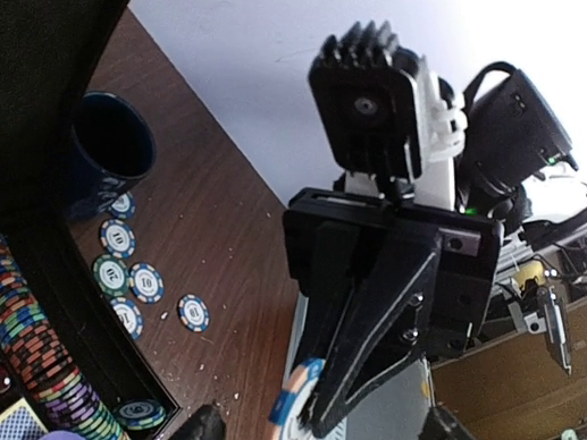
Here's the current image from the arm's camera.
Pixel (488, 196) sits 23.0 cm from the camera.
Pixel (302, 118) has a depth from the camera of 65.6 cm.
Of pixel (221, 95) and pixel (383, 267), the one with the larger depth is pixel (221, 95).
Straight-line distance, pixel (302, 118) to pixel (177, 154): 25.3 cm.
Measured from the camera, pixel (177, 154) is 49.3 cm away.
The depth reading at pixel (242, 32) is 59.4 cm.
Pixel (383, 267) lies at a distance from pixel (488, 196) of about 13.7 cm.
